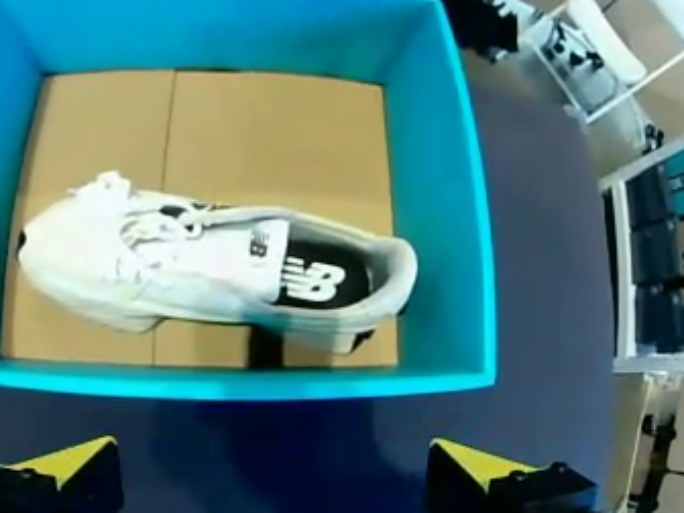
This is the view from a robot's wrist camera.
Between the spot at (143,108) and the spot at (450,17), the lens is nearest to the spot at (143,108).
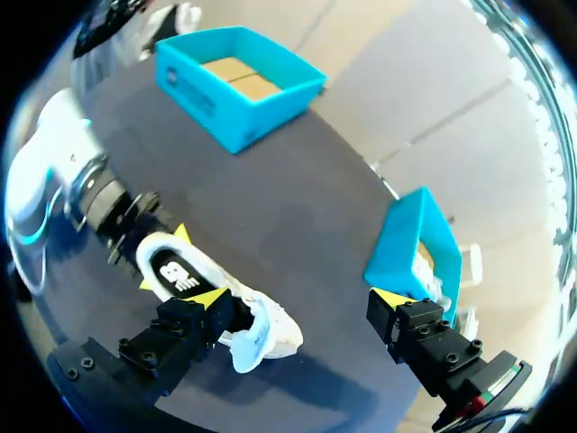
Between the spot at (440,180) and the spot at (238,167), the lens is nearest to the spot at (238,167).
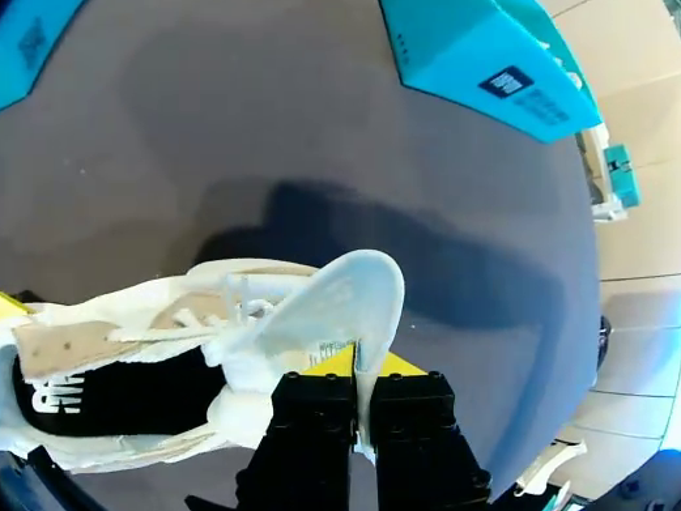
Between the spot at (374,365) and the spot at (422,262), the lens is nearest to the spot at (374,365).
